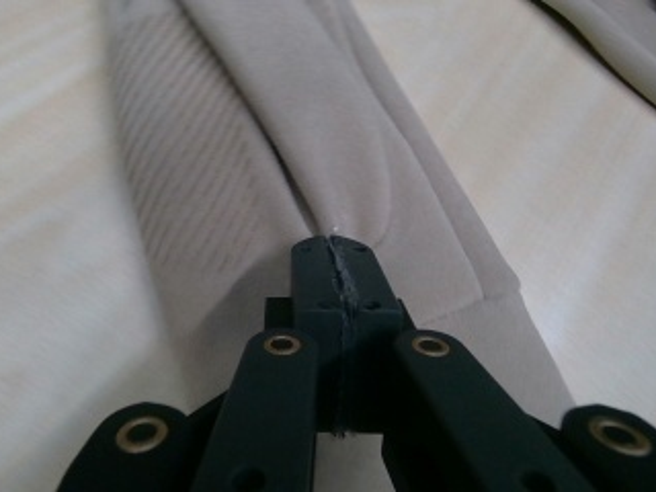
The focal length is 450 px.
The point at [3, 119] is at a depth of 11.3 centimetres.
From the viewpoint of this photo, the point at [261, 343] is 7.1 centimetres away.
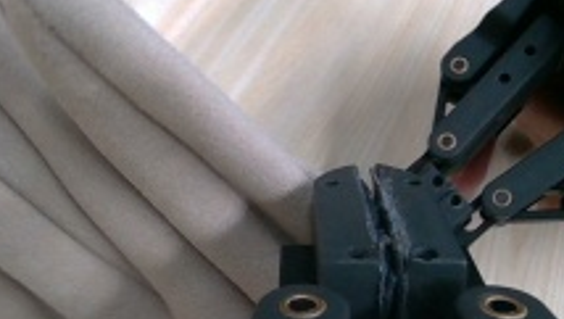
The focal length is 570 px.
The point at [130, 293] is at a depth of 12.4 centimetres.
From the viewpoint of this photo, the point at [409, 72] is 25.5 centimetres away.
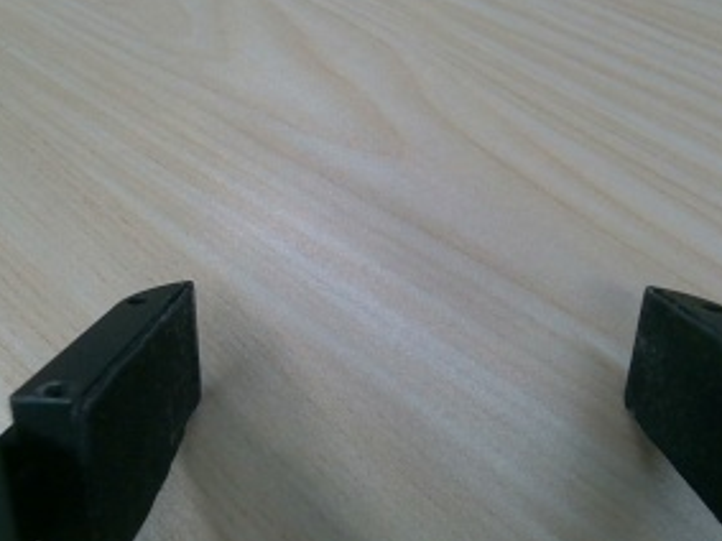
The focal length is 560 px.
The point at [600, 11] is at a depth of 15.8 centimetres.
From the viewpoint of this photo, the point at [394, 424] is 10.3 centimetres away.
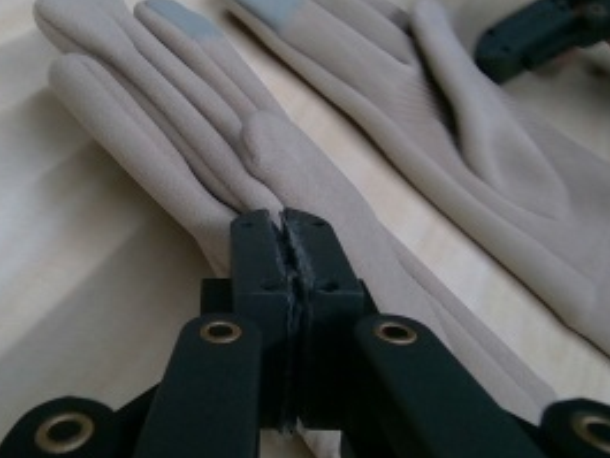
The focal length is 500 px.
The point at [502, 240] is at a depth of 20.5 centimetres.
From the viewpoint of this photo, the point at [470, 445] is 5.4 centimetres away.
